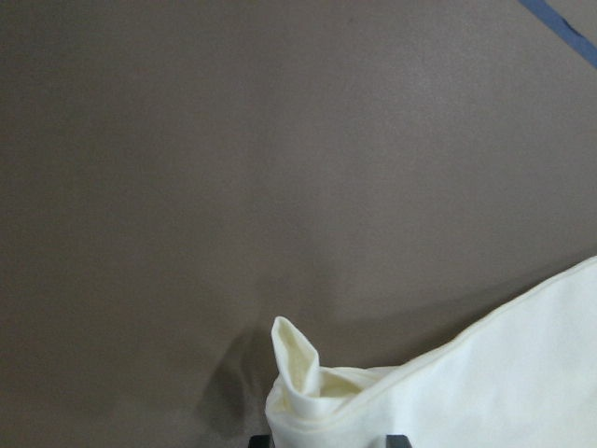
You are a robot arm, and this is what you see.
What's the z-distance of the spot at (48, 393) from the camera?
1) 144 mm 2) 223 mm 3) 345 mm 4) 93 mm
1
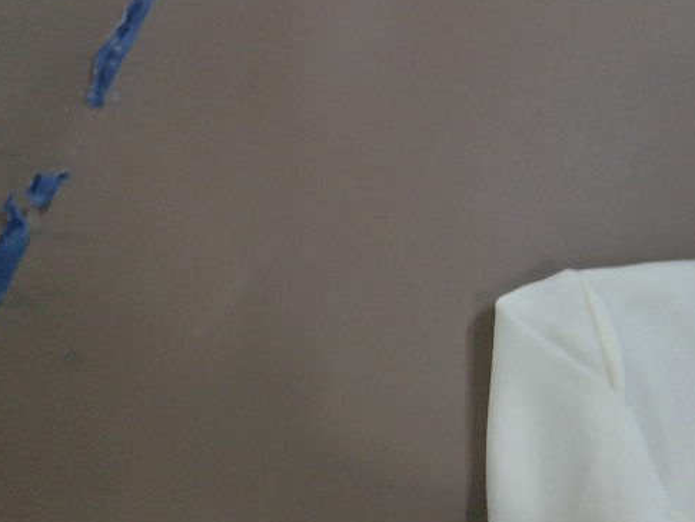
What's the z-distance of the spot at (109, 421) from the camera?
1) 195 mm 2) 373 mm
1
